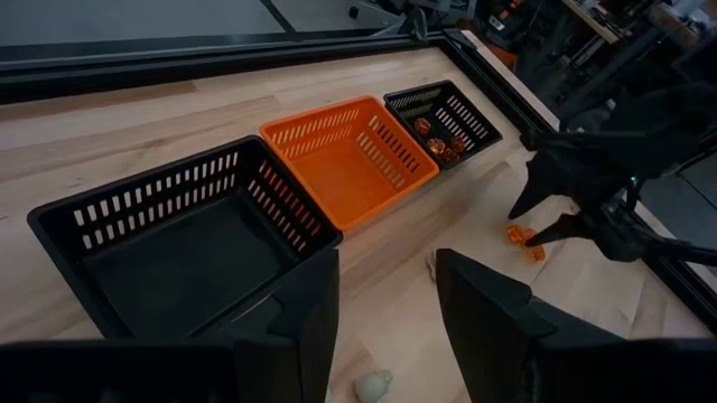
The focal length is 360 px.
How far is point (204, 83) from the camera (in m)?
0.374
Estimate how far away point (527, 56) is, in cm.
304.5
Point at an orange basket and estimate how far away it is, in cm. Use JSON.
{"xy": [356, 161], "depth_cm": 41.0}
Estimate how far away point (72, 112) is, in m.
0.292
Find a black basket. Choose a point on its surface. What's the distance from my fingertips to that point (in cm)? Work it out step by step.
Where the fingertips would meet: at (395, 267), depth: about 11.0 cm
Black basket: at (177, 240), depth: about 27.4 cm
Forward = object depth - fingertip depth = 27.4 - 11.0 = 16.4 cm
Right of the fingertips: about -15.0 cm
Down from the fingertips: about 0.8 cm
Distance = sqrt(forward^2 + right^2 + down^2) = sqrt(16.4^2 + (-15.0)^2 + 0.8^2) = 22.2 cm
